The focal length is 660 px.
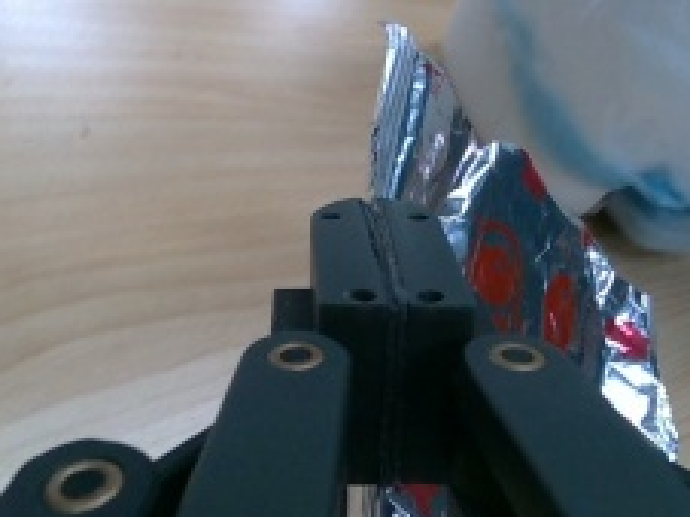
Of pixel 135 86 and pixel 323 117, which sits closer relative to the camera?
pixel 135 86

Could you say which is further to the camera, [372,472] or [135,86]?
[135,86]

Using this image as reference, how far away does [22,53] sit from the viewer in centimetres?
27.6

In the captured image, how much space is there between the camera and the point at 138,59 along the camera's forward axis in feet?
0.99

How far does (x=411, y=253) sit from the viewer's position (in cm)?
10.2

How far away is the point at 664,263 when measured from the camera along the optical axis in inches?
14.39

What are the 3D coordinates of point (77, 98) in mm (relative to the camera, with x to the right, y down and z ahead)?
(-111, -66, 271)

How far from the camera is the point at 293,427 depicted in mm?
66

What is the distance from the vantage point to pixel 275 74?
0.34 meters

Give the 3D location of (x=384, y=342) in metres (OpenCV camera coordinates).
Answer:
(0.005, 0.011, 0.088)

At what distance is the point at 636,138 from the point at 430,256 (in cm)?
23.0

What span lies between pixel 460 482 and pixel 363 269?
0.03 m

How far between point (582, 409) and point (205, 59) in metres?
0.29

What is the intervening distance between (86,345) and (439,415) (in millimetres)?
146

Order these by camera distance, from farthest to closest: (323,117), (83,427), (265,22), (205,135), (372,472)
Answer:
(265,22), (323,117), (205,135), (83,427), (372,472)

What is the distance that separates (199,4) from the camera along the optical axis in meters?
0.35

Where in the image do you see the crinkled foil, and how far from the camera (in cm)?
(503, 244), 15.1 cm

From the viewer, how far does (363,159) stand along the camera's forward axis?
32.0 centimetres
